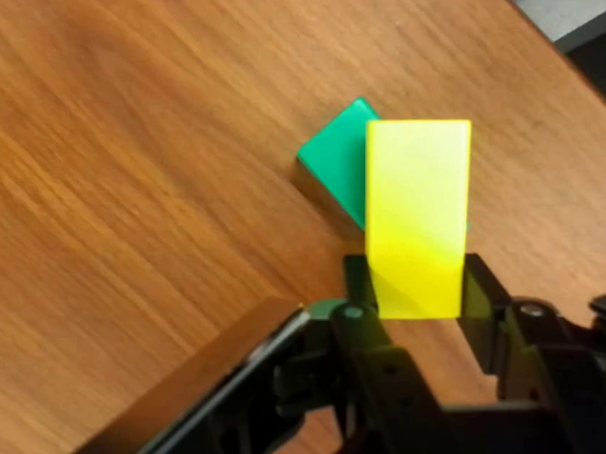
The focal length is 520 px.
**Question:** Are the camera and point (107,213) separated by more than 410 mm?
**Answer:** No

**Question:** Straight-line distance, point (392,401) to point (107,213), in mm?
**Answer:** Approximately 154 mm

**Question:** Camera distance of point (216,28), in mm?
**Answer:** Approximately 206 mm

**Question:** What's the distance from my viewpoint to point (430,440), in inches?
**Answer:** Approximately 3.0 in

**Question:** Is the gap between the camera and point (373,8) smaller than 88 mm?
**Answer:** No

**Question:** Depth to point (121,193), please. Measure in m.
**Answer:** Approximately 0.206 m

